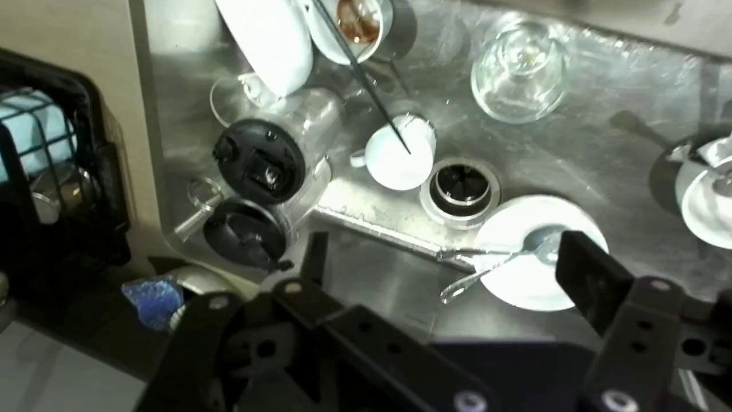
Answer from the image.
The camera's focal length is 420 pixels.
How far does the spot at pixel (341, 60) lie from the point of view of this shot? 51.8 cm
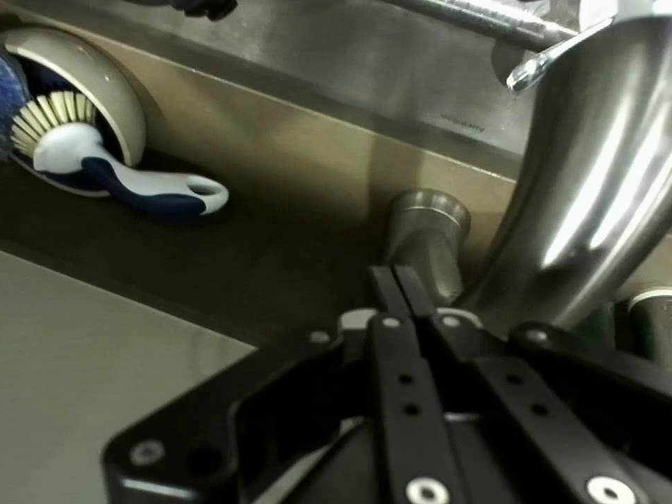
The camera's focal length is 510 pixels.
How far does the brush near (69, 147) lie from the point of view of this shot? 36.0 cm
